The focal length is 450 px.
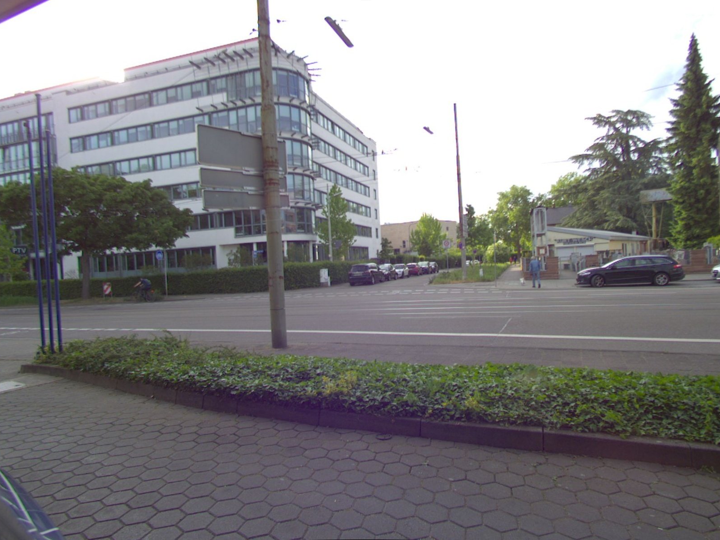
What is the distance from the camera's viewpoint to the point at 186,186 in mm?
43817

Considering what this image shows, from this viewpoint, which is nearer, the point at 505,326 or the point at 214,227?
the point at 505,326

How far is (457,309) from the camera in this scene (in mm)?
15570

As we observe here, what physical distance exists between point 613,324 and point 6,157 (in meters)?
63.4

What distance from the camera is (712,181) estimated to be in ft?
122

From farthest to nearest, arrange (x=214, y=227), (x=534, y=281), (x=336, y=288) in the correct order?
(x=214, y=227) > (x=336, y=288) > (x=534, y=281)

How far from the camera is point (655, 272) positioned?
22.0 m

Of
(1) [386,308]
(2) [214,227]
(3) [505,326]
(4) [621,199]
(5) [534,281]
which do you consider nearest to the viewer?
(3) [505,326]

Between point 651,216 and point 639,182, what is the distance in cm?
527

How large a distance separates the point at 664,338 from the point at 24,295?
47.4 m

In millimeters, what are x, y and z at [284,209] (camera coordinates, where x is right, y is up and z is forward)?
(-1645, 1266, 9785)

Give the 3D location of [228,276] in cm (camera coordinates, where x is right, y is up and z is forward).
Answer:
(-957, -42, 3280)

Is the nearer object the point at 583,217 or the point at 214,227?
the point at 214,227

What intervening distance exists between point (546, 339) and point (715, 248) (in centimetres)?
2982

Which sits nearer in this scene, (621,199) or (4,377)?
(4,377)

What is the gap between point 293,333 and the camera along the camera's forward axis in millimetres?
12124

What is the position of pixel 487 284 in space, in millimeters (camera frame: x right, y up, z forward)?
(8080, -905, 28310)

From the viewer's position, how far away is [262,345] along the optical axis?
1027 cm

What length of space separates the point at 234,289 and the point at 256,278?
2022 millimetres

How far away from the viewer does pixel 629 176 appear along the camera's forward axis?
75.3 meters

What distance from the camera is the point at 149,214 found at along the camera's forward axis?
32120 millimetres

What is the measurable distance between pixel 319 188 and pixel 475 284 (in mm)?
28384

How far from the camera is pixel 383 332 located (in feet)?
37.9
